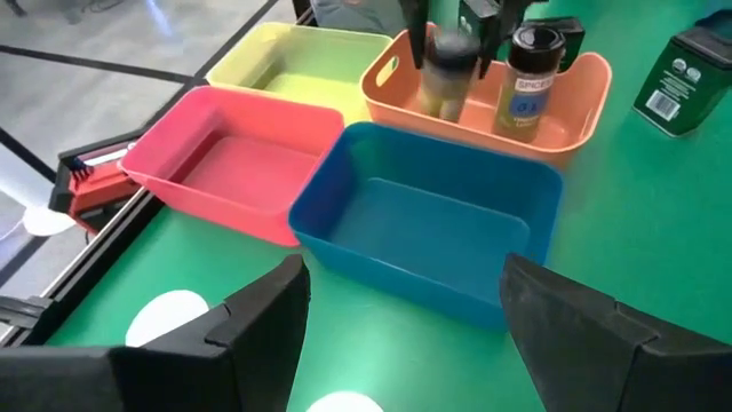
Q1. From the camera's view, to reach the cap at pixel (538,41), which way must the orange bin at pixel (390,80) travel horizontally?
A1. right

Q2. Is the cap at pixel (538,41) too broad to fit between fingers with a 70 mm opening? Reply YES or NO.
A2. NO

